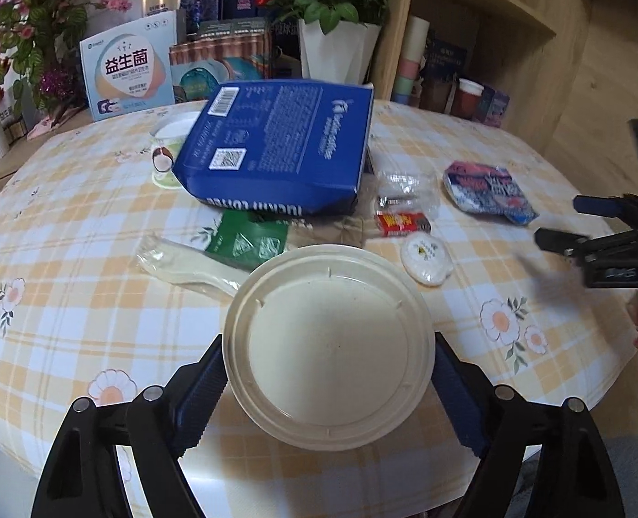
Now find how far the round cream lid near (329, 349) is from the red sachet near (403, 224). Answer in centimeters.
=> ~14.1 cm
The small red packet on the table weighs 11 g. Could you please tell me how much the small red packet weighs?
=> The small red packet weighs 11 g.
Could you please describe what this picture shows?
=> A gripper is at a round cream-coloured item on a table with a checked floral cover, with a blue box, small packets and other packaged goods behind it, and potted plants further back.
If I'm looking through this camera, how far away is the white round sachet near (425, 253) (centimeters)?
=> The white round sachet near (425, 253) sits about 19.6 cm away.
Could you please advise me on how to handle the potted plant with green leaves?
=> Please hold it by its white pot and keep it upright, so that the leaves aren't damaged and nothing spills.
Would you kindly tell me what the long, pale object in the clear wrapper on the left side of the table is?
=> It looks like a plastic spoon or similar utensil in a clear wrapper.
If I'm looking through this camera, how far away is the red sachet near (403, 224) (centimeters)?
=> It's 22.3 cm away.
